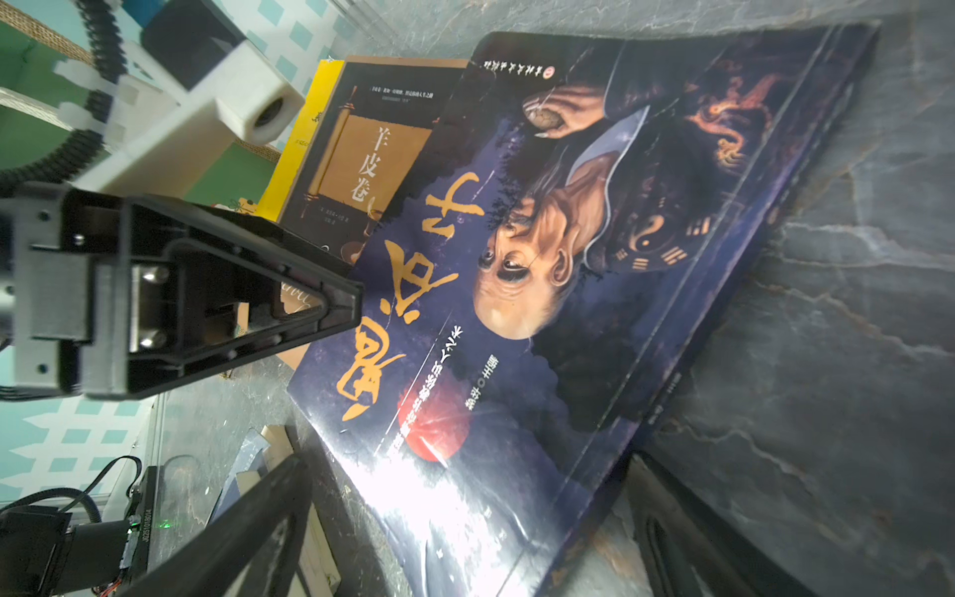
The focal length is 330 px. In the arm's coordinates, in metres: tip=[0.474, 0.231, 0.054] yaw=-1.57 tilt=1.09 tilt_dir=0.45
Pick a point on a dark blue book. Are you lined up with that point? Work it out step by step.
Dark blue book: at (582, 212)
Spot straight below the gripper: (508, 478)
Error right in the image ~ 0.038 m
Error up in the image ~ 0.079 m
Image right, in the arm's axes = (cos(yaw), sin(yaw)) = (cos(-1.57), sin(-1.57)) = (0.001, -1.000)
Image up, in the arm's axes = (-sin(yaw), cos(yaw)) = (1.000, 0.001)
Move = error right * image right + error up * image up = 0.038 * (0.001, -1.000) + 0.079 * (1.000, 0.001) = (0.079, -0.038) m
Target = tip + move = (0.474, 0.231) + (0.079, -0.038) = (0.553, 0.193) m
Length of the move = sqrt(0.079**2 + (-0.038)**2) = 0.088 m
Lined up (within 0.02 m)? 0.088 >= 0.02, so no
